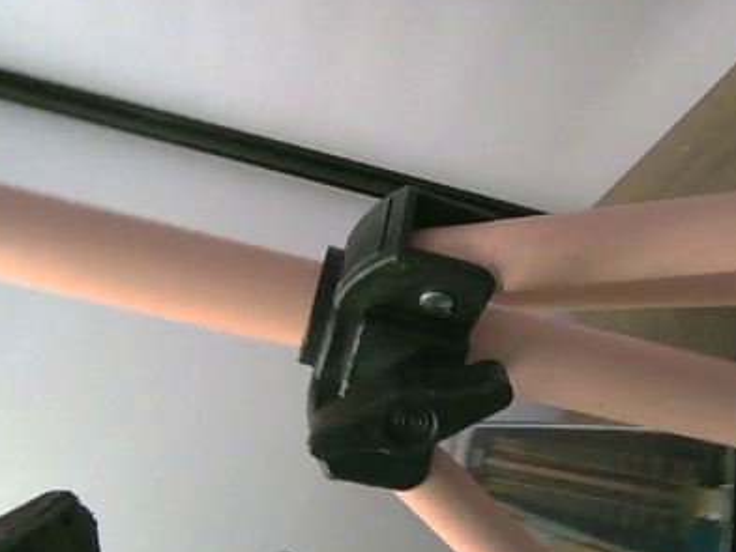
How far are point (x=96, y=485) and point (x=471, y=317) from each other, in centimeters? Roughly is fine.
About 72 centimeters apart.
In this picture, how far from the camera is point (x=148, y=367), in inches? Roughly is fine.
Close to 32 inches.
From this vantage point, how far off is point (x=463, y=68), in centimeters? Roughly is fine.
It's about 69 centimeters away.
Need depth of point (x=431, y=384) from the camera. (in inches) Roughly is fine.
It's roughly 5 inches from the lens.
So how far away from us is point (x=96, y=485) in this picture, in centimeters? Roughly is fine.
The camera is 76 centimeters from point (x=96, y=485).
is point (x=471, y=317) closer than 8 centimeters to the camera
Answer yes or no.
No.
